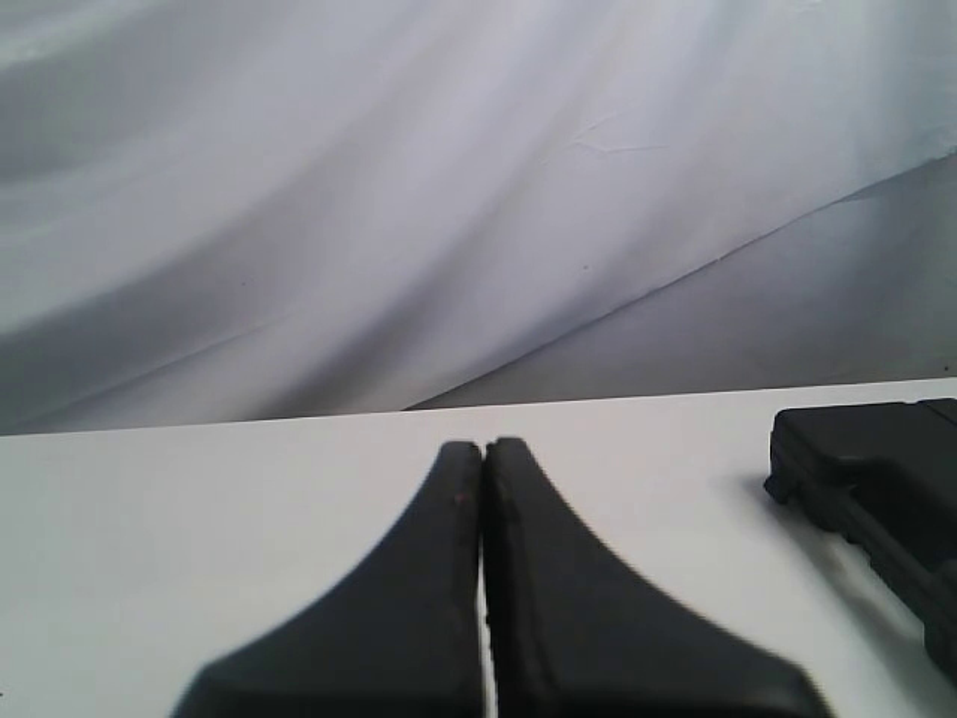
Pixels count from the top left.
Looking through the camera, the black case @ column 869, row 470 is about 481 mm away.
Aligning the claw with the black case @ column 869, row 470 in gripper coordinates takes 253 mm right and 185 mm down.
